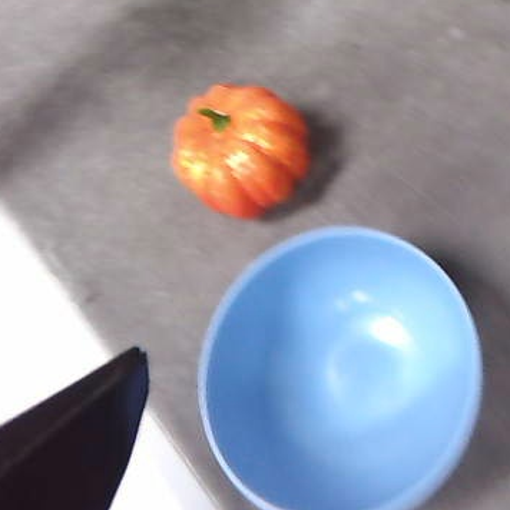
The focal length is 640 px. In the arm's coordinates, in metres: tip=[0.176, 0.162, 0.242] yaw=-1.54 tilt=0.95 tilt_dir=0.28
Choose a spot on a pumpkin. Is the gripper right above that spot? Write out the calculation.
Pumpkin: at (239, 152)
Where the gripper would land: (492, 506)
Offset right in the image ≈ -0.118 m
Offset up in the image ≈ 0.185 m
Image right, in the arm's axes = (cos(yaw), sin(yaw)) = (cos(-1.54), sin(-1.54)) = (0.031, -1.000)
Image up, in the arm's axes = (-sin(yaw), cos(yaw)) = (1.000, 0.031)
Move = offset right · image right + offset up · image up = -0.118 · (0.031, -1.000) + 0.185 · (1.000, 0.031) = (0.181, 0.124) m
Goal = tip + move = (0.176, 0.162) + (0.181, 0.124) = (0.357, 0.286) m
Distance to move = √(0.181² + 0.124²) = 0.219 m
Lined up (within 0.02 m)? 0.219 ≥ 0.02, so no
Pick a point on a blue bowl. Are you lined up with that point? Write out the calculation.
Blue bowl: at (341, 367)
Where the gripper would land: (492, 506)
Offset right in the image ≈ -0.073 m
Offset up in the image ≈ 0.069 m
Image right, in the arm's axes = (cos(yaw), sin(yaw)) = (cos(-1.54), sin(-1.54)) = (0.031, -1.000)
Image up, in the arm's axes = (-sin(yaw), cos(yaw)) = (1.000, 0.031)
Move = offset right · image right + offset up · image up = -0.073 · (0.031, -1.000) + 0.069 · (1.000, 0.031) = (0.067, 0.075) m
Goal = tip + move = (0.176, 0.162) + (0.067, 0.075) = (0.243, 0.237) m
Distance to move = √(0.067² + 0.075²) = 0.101 m
Lined up (within 0.02 m)? 0.101 ≥ 0.02, so no
